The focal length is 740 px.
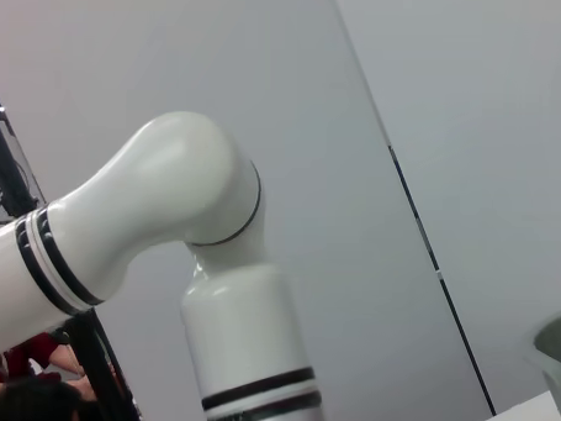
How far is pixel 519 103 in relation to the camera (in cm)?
85.9

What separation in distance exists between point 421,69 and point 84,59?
373 mm

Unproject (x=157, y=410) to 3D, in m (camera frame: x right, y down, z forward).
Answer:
(-0.139, 0.227, 0.855)

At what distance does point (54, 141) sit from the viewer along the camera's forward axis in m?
0.839

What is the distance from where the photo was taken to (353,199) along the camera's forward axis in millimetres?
861

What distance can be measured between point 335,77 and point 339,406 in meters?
0.383

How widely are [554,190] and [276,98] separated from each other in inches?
13.53

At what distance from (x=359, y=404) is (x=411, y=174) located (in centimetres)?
27.7

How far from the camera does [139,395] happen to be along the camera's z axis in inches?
33.59

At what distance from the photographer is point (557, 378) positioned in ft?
1.199

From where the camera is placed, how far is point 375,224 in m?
0.864

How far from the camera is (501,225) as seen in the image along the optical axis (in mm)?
871

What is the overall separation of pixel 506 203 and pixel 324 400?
1.037 feet

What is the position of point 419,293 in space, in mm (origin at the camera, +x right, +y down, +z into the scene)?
(164, 98, 871)

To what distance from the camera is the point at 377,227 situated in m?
0.865

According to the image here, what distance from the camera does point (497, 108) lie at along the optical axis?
2.819ft

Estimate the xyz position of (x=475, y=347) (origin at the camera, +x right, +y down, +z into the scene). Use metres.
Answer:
(0.233, 0.164, 0.877)

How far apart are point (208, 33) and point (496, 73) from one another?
12.96 inches
